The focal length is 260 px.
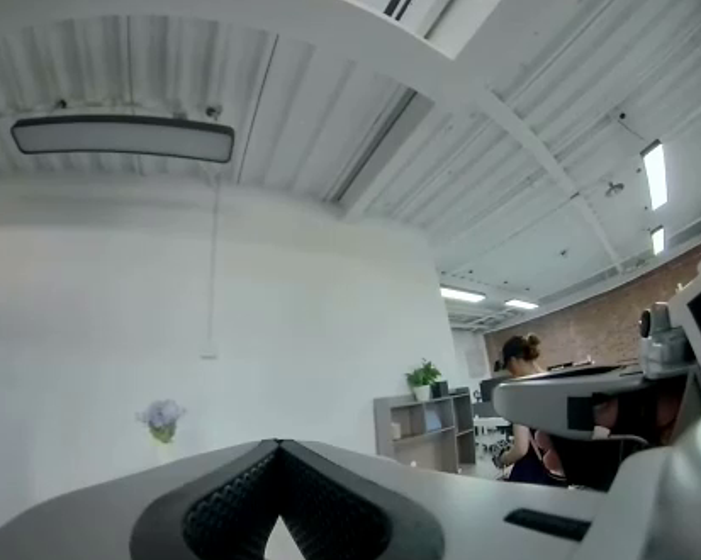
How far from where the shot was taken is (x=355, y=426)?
4.682 ft

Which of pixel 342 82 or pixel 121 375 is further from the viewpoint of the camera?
pixel 342 82

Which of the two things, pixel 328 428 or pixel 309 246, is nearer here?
pixel 328 428

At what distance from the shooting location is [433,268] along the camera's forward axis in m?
2.568

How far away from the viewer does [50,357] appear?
663mm

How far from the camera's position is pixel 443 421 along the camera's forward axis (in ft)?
5.741

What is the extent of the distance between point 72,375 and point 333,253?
1824 mm

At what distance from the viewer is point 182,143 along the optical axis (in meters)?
0.999

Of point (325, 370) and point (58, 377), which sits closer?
point (58, 377)

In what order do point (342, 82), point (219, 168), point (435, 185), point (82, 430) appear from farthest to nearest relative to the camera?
point (435, 185) → point (219, 168) → point (342, 82) → point (82, 430)

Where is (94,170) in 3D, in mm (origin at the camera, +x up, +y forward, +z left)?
(869, 1184, 1727)

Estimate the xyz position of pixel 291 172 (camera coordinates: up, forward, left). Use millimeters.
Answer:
(811, 1821, 410)

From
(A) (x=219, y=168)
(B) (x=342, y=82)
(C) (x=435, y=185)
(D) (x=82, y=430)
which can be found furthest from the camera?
(C) (x=435, y=185)

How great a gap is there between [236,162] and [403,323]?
1.705 metres

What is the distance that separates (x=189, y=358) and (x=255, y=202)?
121.1 centimetres

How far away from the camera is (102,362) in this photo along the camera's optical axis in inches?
32.43

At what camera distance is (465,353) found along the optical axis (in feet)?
22.164

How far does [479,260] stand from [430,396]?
2.601m

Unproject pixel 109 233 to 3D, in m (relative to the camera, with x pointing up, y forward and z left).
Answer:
(0.335, 1.099, 1.404)

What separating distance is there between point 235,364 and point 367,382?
85.6 centimetres

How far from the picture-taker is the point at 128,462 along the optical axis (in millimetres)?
698

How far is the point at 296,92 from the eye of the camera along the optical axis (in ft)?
4.231

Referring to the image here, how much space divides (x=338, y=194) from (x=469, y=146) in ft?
3.519
